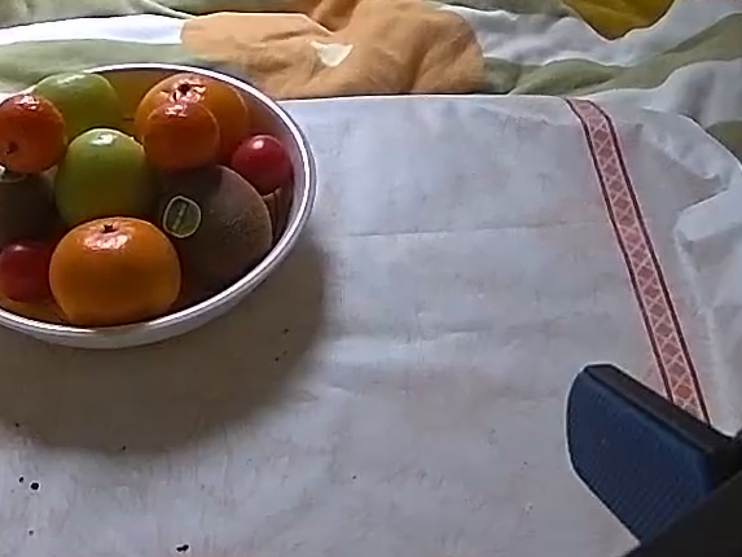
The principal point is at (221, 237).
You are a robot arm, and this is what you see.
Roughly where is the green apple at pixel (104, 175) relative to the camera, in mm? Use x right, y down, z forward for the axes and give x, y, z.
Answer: (-70, 15, 468)
